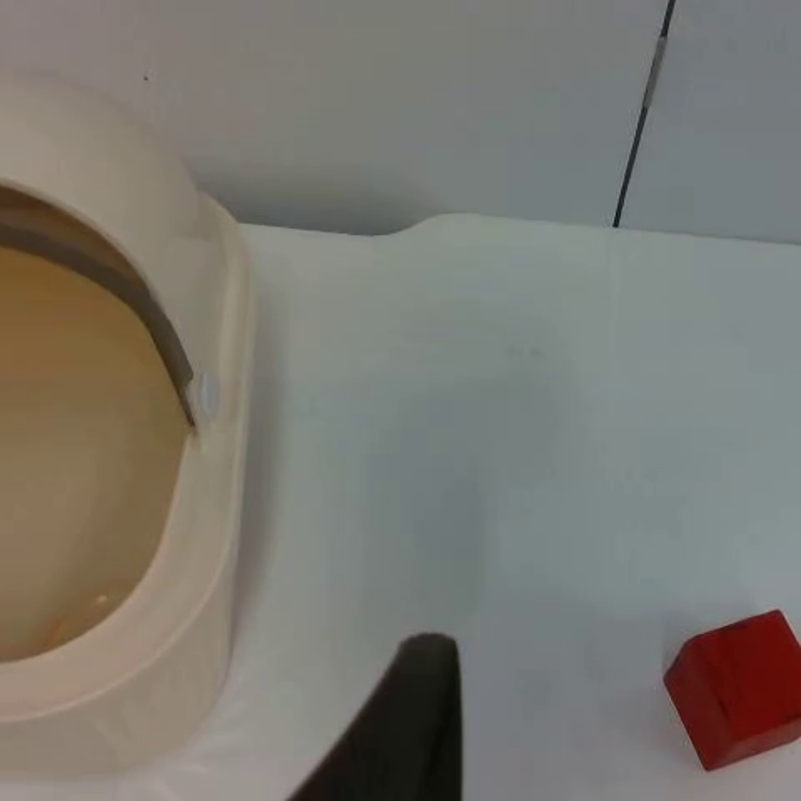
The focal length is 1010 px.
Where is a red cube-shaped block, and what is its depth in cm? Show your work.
Location: (750, 685)
Opposite edges: (717, 630), (773, 748)
Apparent size = √((773 - 717)² + (748 - 630)²) = 131 px
Actual size ≈ 6.2 cm
Depth = focal length · actual size / apparent size = 1010 · 6.2 / 131 = 47.8 cm
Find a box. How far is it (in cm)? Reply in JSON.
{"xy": [207, 501], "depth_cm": 38.0}
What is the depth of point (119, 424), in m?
0.56
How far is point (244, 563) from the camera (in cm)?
52.5
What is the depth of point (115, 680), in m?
0.34
